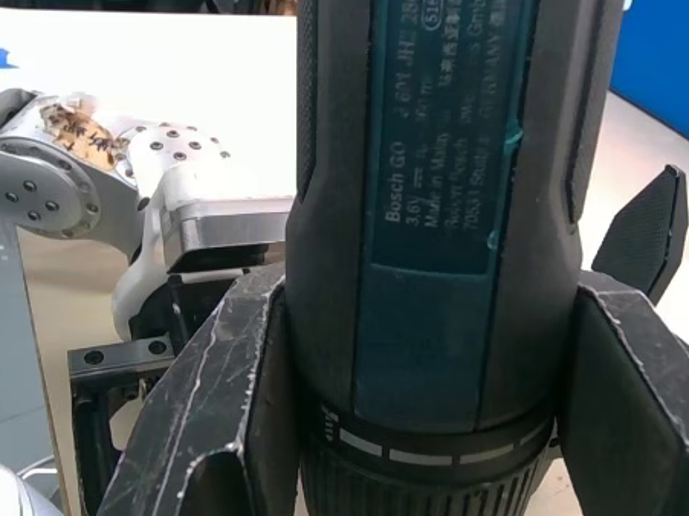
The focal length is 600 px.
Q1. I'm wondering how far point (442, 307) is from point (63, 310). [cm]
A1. 26.1 cm

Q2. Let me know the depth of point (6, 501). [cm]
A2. 40.8 cm

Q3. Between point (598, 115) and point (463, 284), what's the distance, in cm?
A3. 2.3 cm

